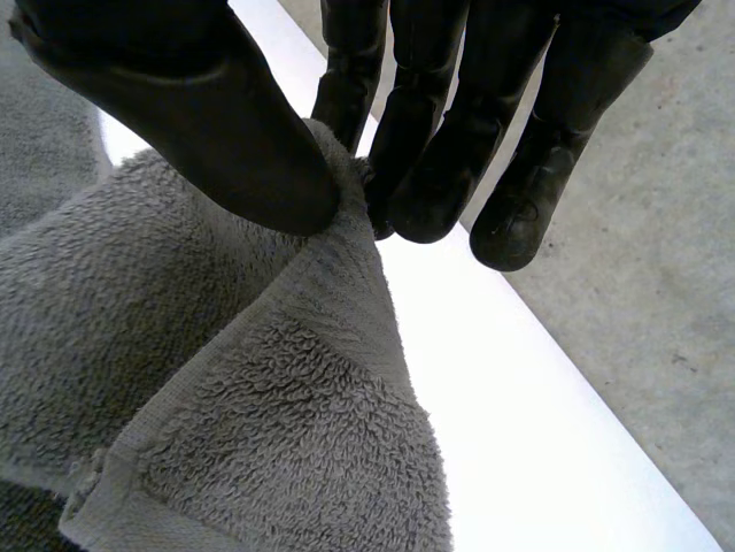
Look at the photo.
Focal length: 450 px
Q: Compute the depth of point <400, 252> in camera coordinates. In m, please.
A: 0.494 metres
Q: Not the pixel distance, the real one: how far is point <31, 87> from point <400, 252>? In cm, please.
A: 34.2 centimetres
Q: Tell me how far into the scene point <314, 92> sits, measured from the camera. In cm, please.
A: 63.1 centimetres
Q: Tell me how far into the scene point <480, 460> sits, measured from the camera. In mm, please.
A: 359 millimetres
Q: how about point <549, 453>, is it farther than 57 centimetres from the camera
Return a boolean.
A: false
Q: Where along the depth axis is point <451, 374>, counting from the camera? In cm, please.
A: 41.0 centimetres
